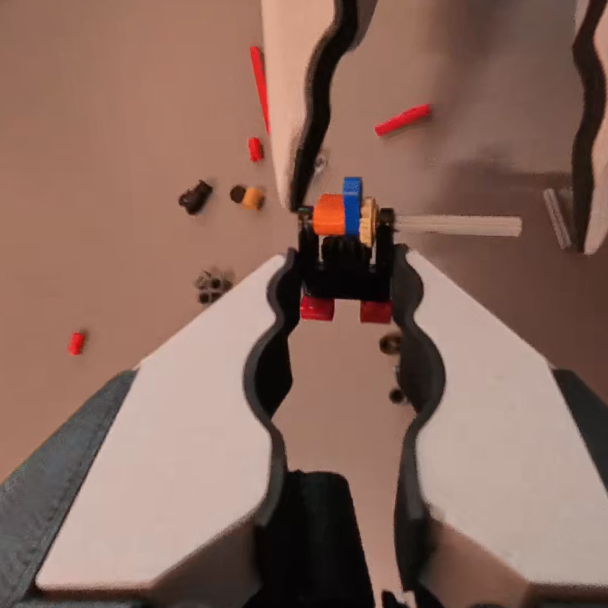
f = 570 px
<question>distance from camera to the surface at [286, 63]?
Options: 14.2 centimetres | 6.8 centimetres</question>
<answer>14.2 centimetres</answer>
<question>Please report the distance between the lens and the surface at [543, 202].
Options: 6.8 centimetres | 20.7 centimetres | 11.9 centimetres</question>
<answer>20.7 centimetres</answer>
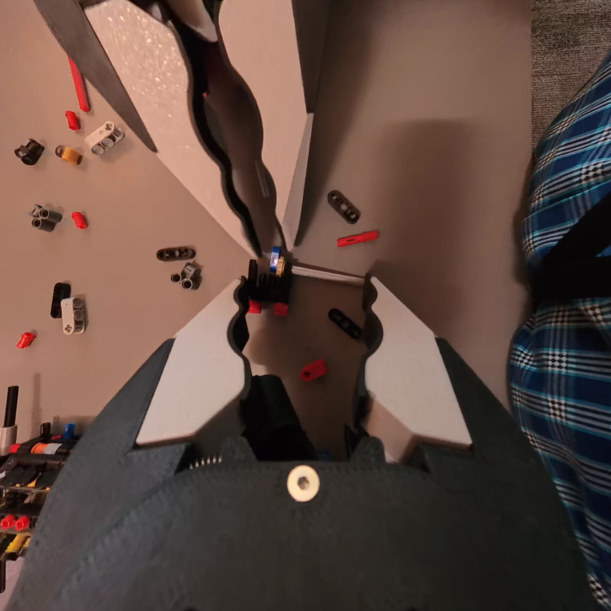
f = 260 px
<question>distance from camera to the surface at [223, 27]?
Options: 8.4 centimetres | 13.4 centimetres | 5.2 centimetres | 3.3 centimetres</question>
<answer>8.4 centimetres</answer>
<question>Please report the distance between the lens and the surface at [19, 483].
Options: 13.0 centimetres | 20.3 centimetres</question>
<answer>13.0 centimetres</answer>
